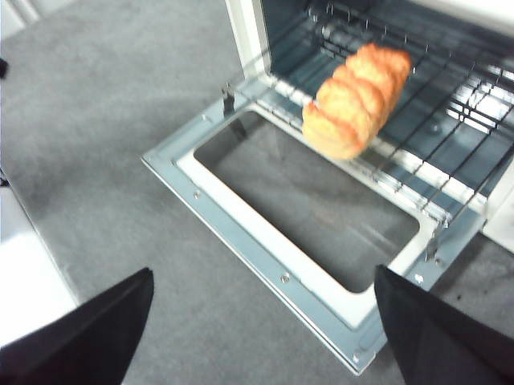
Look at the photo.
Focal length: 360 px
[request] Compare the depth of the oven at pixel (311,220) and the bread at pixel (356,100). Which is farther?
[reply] oven
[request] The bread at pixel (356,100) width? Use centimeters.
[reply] 5.7
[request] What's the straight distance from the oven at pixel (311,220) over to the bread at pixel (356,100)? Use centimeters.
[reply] 13.3
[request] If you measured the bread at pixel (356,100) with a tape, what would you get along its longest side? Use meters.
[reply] 0.101
